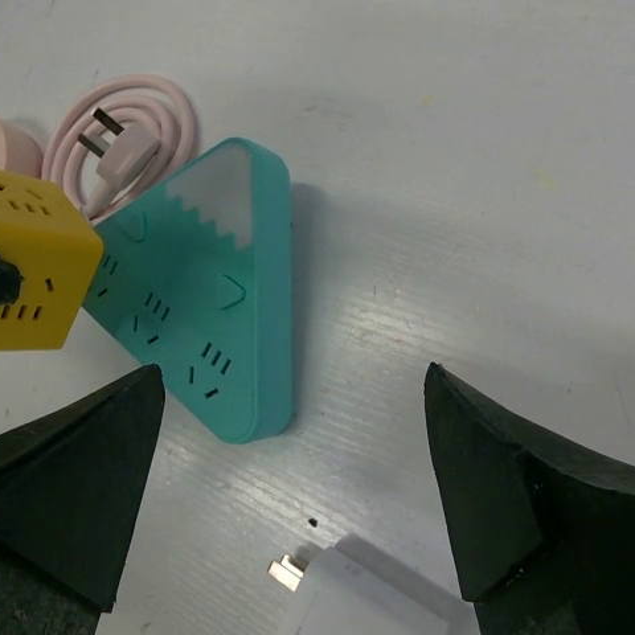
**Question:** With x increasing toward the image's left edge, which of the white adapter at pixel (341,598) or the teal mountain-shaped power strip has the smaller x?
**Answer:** the white adapter

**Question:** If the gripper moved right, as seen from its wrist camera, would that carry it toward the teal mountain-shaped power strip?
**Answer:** no

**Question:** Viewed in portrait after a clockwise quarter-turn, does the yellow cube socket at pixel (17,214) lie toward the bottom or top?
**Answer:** top

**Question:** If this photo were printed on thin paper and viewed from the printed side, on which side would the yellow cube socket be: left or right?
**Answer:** left

